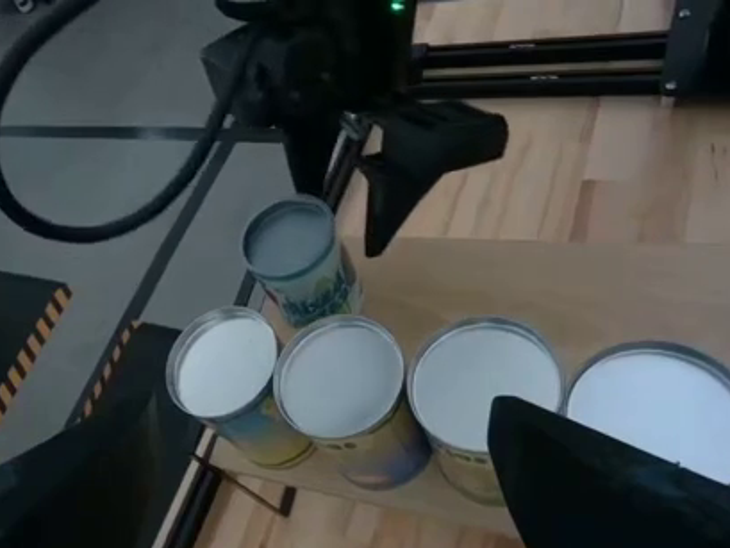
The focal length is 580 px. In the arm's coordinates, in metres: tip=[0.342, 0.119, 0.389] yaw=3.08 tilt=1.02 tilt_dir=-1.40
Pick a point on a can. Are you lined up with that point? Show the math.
Can: pixel (297, 252)
Spot straight below the gripper: below the picture
Error right in the picture ≈ -0.059 m
Error up in the picture ≈ 0.201 m
Picture right, in the arm's axes = (cos(yaw), sin(yaw)) = (cos(3.08), sin(3.08)) = (-0.998, 0.062)
Picture up, in the arm's axes = (-sin(yaw), cos(yaw)) = (-0.062, -0.998)
Move = error right × picture right + error up × picture up = -0.059 × (-0.998, 0.062) + 0.201 × (-0.062, -0.998) = (0.046, -0.204) m
Target = tip + move = (0.342, 0.119) + (0.046, -0.204) = (0.388, -0.085) m
Length of the move = √(0.046² + (-0.204)²) = 0.209 m
Lined up (within 0.02 m)? 0.209 ≥ 0.02, so no
